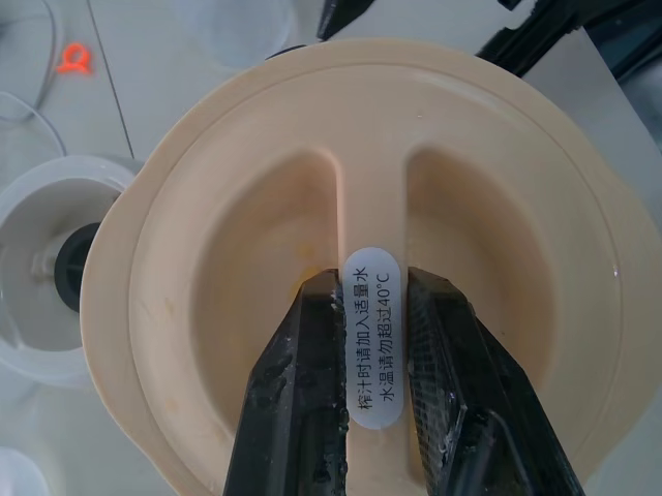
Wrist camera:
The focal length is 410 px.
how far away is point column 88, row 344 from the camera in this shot approx. 3.9 inches
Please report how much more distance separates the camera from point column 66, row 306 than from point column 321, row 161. approx. 3.7 inches
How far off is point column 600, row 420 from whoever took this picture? approx. 3.8 inches
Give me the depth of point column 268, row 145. approx. 4.0 inches
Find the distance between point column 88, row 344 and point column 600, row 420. approx. 4.9 inches
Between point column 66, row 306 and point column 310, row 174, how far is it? approx. 6.2 inches
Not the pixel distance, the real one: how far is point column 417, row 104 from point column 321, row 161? approx. 1.1 inches
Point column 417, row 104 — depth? approx. 4.0 inches
